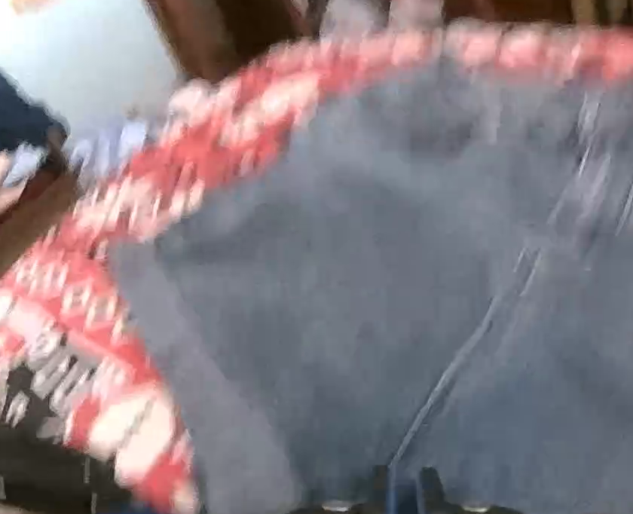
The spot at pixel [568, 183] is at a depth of two hundred eighty-five millimetres.
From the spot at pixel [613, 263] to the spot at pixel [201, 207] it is two hundred ninety-one millimetres.
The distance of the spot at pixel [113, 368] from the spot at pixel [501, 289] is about two hundred thirty-six millimetres.
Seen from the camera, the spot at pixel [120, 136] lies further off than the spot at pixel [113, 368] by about one thousand two hundred sixty-five millimetres.
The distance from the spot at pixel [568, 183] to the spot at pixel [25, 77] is one thousand six hundred ninety-five millimetres.
